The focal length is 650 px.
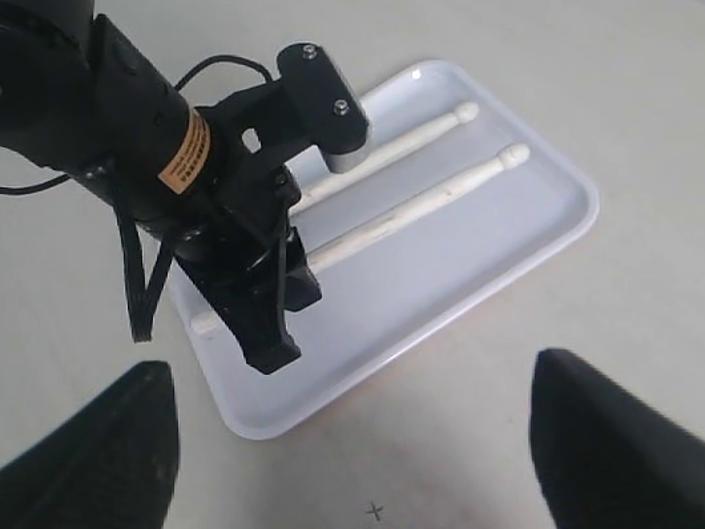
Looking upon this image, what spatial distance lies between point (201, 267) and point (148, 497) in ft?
0.68

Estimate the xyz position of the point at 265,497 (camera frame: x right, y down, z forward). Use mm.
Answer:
(-48, 127, 370)

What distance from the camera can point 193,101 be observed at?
558 mm

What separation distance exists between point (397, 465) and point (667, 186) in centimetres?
22.3

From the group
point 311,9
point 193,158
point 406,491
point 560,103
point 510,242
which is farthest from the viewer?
point 311,9

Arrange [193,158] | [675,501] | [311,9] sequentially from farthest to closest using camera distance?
[311,9] > [193,158] > [675,501]

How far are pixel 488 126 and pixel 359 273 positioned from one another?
136mm

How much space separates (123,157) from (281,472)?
0.21m

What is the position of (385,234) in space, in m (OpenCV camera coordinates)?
(0.021, -0.020, 0.427)

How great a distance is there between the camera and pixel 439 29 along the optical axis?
0.51 meters

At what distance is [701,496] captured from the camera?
0.07 m

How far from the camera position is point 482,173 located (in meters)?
0.43

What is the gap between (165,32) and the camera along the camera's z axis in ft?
2.05

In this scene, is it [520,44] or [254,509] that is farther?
[520,44]

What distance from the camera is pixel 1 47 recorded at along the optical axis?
0.19 meters

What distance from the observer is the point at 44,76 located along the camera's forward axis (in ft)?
0.67

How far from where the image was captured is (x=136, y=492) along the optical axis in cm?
10.1

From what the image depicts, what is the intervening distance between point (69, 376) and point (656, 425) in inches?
17.11

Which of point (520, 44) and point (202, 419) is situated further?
point (520, 44)

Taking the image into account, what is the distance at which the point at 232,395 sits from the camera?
0.40 meters

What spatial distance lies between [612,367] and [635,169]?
12.7 centimetres

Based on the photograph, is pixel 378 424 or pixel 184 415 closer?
pixel 378 424

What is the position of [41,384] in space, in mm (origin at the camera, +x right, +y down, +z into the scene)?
(-213, 82, 457)
